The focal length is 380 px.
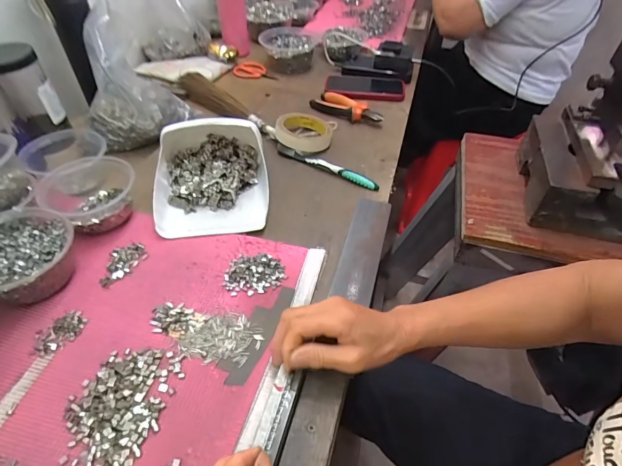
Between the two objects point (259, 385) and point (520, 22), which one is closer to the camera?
point (259, 385)

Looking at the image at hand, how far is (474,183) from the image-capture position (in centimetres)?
64.6

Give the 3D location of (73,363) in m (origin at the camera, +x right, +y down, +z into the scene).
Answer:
(-0.235, 0.130, 0.374)

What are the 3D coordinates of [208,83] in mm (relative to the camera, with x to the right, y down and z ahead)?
(-204, -296, 749)

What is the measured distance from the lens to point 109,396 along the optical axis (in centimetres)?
34.1

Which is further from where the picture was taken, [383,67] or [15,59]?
[383,67]

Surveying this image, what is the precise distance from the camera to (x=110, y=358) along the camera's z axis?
375mm

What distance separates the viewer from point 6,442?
32.6cm

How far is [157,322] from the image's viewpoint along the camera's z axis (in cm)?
40.6

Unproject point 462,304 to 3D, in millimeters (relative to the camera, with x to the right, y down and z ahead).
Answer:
(155, 73, 384)

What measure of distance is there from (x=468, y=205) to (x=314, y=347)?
39.4cm

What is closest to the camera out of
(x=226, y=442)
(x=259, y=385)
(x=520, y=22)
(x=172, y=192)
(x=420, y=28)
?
(x=226, y=442)

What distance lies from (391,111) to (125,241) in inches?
20.94

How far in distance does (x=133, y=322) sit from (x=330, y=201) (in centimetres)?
30.2

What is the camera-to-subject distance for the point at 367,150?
0.657 meters

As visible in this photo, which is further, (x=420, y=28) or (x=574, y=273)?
(x=420, y=28)

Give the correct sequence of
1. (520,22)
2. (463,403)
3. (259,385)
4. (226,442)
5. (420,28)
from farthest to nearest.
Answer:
(420,28) → (520,22) → (463,403) → (259,385) → (226,442)

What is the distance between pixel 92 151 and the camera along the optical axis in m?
0.622

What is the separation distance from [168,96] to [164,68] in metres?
0.186

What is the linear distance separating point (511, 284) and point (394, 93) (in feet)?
1.705

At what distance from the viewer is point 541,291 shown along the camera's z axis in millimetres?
372

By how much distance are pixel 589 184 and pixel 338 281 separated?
0.374 meters

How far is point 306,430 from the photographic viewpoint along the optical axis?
34.6cm
